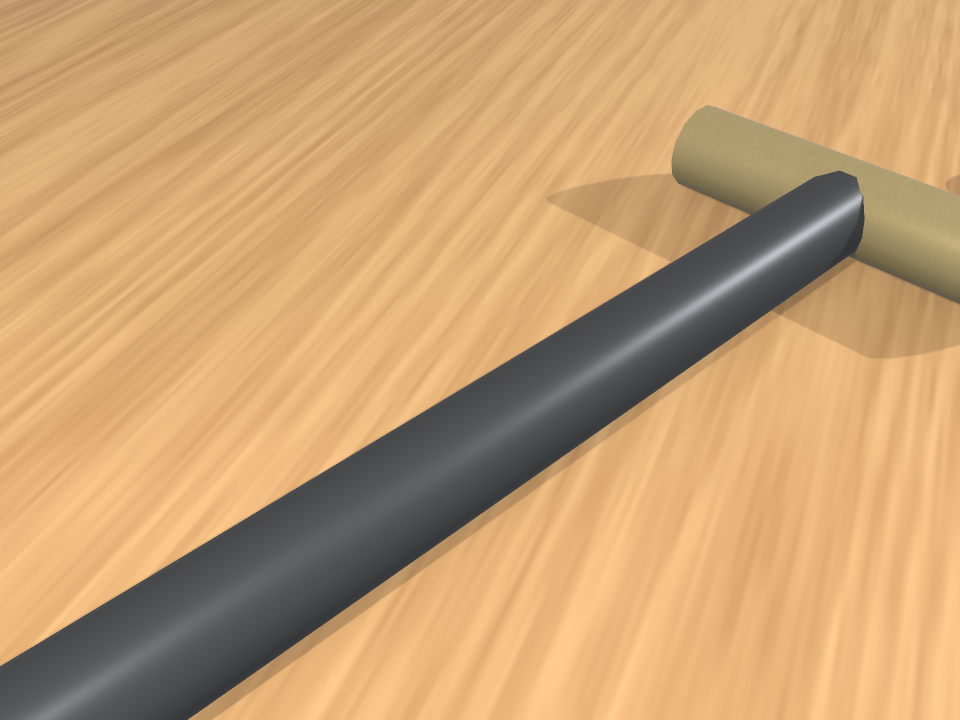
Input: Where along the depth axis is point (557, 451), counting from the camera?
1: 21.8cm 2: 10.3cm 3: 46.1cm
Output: 1: 21.8cm
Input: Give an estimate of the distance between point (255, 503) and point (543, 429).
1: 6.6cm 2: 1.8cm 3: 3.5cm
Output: 1: 6.6cm
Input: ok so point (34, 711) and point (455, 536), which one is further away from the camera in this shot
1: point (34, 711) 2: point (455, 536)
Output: 2: point (455, 536)
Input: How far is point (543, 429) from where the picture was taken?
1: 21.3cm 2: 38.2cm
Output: 1: 21.3cm
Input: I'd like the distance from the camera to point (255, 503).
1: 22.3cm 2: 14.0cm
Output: 1: 22.3cm
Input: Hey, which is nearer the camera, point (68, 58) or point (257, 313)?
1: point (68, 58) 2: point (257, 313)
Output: 2: point (257, 313)
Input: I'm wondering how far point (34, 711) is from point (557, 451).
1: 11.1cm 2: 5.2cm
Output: 1: 11.1cm
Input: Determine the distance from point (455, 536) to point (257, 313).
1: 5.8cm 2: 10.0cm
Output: 2: 10.0cm
